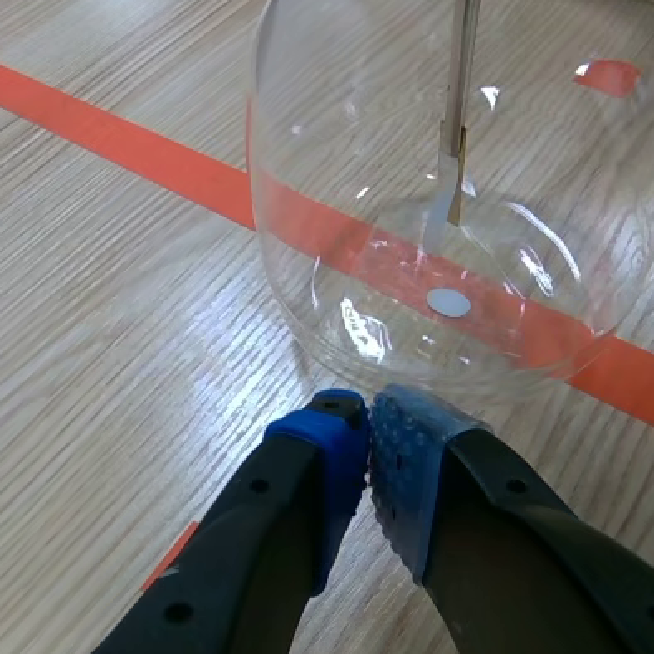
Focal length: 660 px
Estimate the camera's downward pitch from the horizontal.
52 degrees

